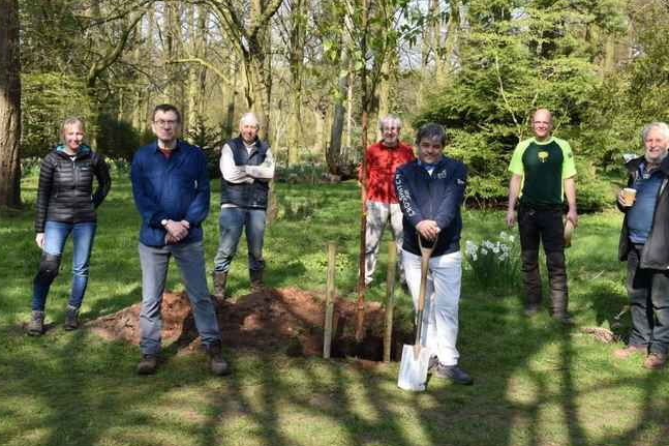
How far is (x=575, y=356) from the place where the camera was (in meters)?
5.77

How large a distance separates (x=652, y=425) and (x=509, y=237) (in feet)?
12.0

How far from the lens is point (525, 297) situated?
695cm

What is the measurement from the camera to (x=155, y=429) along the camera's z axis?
3.91m

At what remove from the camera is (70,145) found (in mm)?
5691

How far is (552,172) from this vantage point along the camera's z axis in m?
6.21

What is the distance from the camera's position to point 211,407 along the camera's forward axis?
4.31 metres

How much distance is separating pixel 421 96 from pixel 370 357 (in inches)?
526

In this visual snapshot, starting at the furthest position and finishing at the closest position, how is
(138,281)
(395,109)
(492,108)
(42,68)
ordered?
(395,109), (42,68), (492,108), (138,281)

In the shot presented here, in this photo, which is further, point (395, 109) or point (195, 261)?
point (395, 109)

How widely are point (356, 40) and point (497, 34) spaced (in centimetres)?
1200

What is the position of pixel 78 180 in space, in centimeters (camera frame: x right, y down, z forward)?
(-214, -35, 574)

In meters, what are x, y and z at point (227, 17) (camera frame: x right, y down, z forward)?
(-1.85, -3.59, 11.91)

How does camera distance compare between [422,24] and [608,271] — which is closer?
[422,24]

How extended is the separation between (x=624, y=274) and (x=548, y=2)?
422 inches

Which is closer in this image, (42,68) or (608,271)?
(608,271)

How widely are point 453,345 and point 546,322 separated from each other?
204cm

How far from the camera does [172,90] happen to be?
31.8 m

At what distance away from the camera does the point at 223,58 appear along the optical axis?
24.8m

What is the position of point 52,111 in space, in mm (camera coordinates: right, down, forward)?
(-7733, -3060, 18811)

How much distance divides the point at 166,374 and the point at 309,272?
372 cm

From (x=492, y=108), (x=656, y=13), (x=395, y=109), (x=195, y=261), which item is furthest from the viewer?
(x=395, y=109)

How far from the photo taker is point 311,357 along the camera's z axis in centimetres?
539
